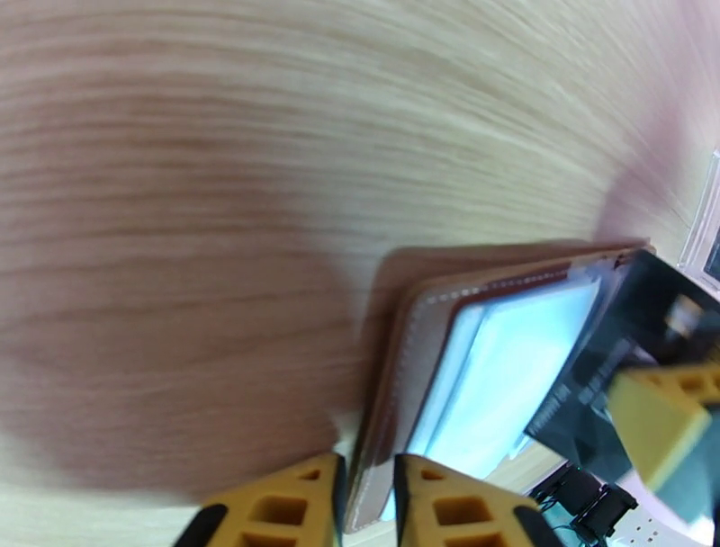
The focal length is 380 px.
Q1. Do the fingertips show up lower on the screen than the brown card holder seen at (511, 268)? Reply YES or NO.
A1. YES.

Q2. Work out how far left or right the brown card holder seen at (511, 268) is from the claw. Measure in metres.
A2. Roughly 0.03 m to the right.

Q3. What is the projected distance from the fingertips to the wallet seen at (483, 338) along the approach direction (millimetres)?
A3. 9 mm or so.

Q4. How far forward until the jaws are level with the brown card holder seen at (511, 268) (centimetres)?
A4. 2 cm along the approach axis.

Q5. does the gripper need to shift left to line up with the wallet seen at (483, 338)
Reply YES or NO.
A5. NO

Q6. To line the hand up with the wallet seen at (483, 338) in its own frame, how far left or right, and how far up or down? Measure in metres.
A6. Go 0.02 m to the right and 0.04 m up.

